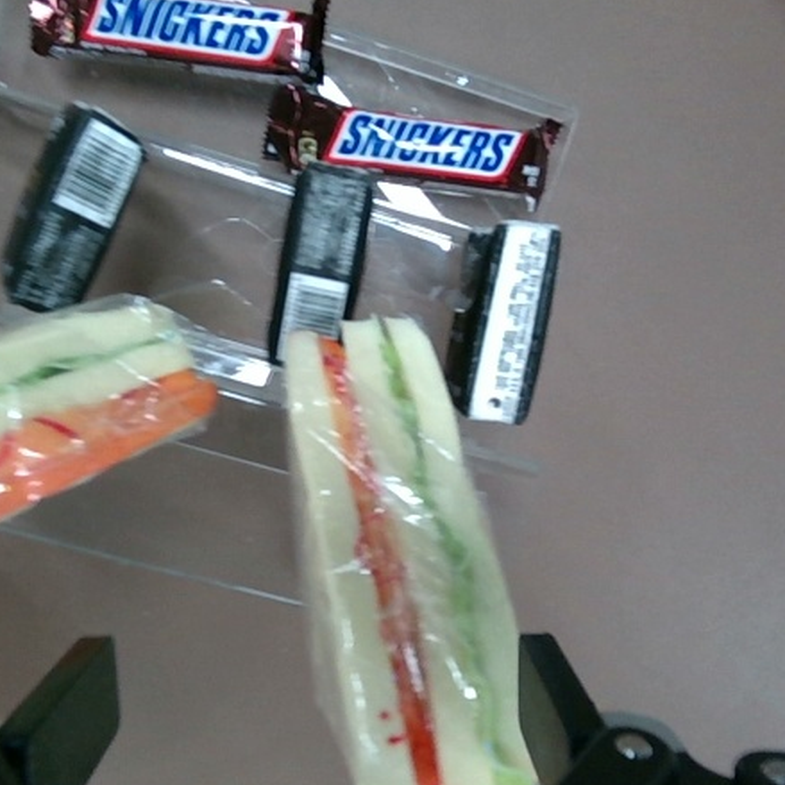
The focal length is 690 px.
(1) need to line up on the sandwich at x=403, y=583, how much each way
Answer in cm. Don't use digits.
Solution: Right: two centimetres / up: zero centimetres.
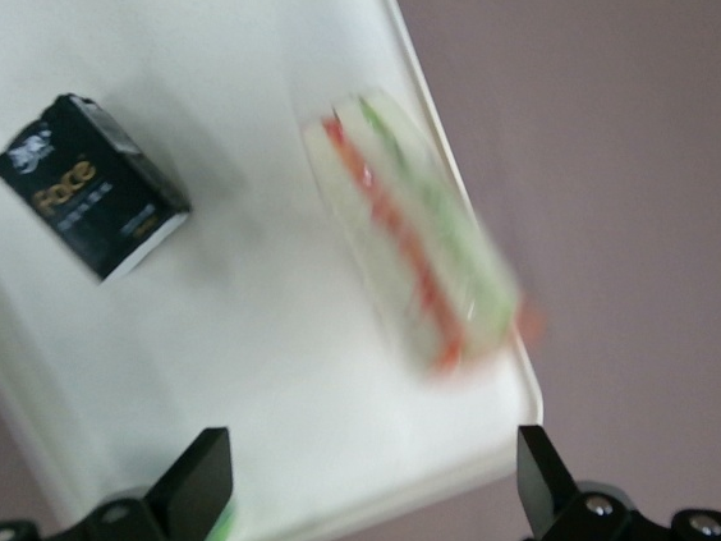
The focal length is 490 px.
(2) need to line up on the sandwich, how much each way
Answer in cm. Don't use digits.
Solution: Right: one centimetre / up: five centimetres.
